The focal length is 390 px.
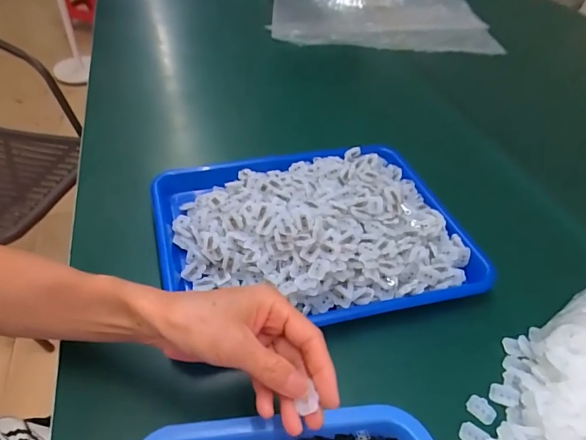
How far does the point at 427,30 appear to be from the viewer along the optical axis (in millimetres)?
904

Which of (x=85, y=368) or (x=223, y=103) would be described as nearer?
(x=85, y=368)

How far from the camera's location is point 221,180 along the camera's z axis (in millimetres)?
499

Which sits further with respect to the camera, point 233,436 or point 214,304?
point 233,436

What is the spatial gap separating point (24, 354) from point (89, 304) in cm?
95.3

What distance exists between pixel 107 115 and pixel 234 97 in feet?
1.820

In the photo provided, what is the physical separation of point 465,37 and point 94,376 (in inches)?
37.21

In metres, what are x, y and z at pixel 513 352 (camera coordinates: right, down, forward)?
(0.199, 0.123, 0.383)

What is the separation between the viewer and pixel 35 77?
175.1cm

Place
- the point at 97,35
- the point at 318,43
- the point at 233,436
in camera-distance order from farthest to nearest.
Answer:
the point at 97,35
the point at 318,43
the point at 233,436

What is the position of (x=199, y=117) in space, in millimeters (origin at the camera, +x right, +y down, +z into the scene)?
(-392, -423, 1614)

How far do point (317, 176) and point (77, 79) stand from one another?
2084 millimetres

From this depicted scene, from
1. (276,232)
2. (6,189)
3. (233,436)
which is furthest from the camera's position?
(6,189)

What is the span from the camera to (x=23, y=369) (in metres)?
0.966

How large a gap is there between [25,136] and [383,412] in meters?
1.210

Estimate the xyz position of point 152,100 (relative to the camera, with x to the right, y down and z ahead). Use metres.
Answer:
(-0.567, -0.474, 1.542)

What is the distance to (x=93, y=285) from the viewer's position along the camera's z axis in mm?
280

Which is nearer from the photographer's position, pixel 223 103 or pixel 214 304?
pixel 214 304

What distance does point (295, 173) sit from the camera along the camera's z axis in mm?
484

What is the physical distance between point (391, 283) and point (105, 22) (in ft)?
3.938

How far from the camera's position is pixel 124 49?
125.8 centimetres

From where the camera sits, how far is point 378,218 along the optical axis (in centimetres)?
43.9

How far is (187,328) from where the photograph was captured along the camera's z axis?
0.245m
